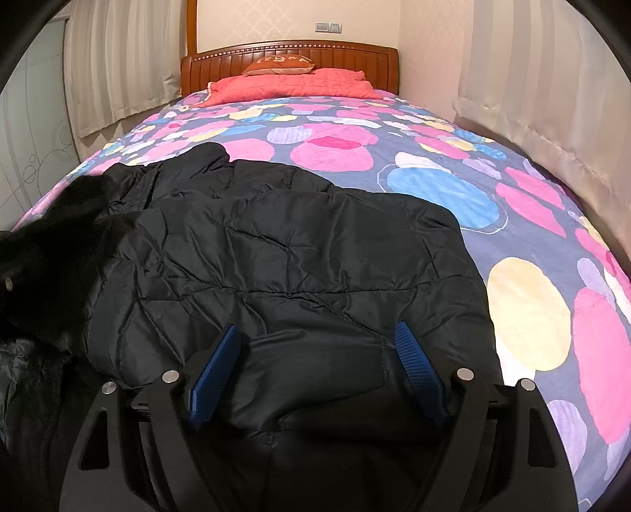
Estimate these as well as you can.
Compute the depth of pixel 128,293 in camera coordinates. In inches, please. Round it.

5

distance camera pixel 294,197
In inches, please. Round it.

6

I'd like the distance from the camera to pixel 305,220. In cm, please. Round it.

15

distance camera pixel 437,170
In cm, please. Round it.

30

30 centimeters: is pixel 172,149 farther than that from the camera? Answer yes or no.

Yes

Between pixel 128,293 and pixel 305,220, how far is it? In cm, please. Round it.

13

